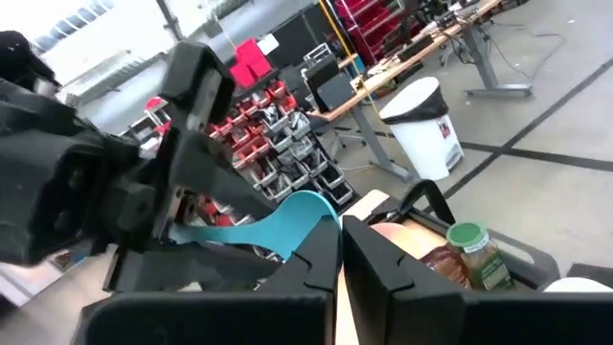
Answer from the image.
I'm trying to figure out if pixel column 378, row 180 or pixel column 131, row 115 is closer to the camera. Which?
(A) pixel column 378, row 180
(B) pixel column 131, row 115
A
how far between pixel column 573, row 186 and pixel column 378, row 180
(A) 131 cm
(B) 205 cm
A
Range to pixel column 572, row 37?
(A) 41 cm
(B) 147 cm
(C) 78 cm
(D) 277 cm
D
Distance of pixel column 127, row 105 relative to pixel column 572, row 37?
(A) 874 cm
(B) 500 cm
(C) 287 cm
(D) 1526 cm
B
Estimate the camera's range to pixel column 573, row 186.
(A) 313 cm
(B) 647 cm
(C) 152 cm
(D) 1335 cm
C
